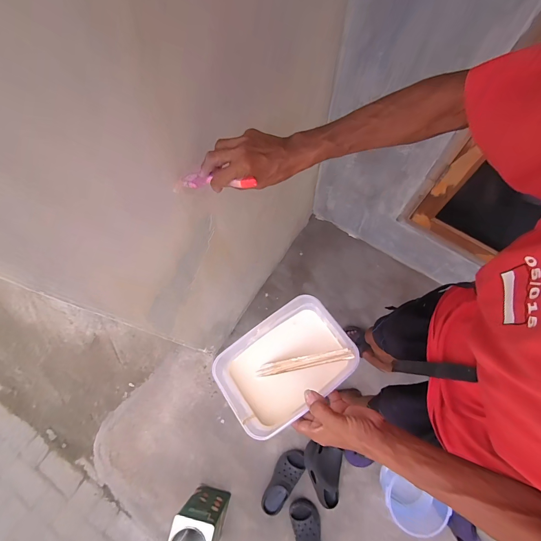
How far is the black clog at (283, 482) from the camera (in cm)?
118.0
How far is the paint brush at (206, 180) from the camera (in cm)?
46.2
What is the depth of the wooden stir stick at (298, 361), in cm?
45.8
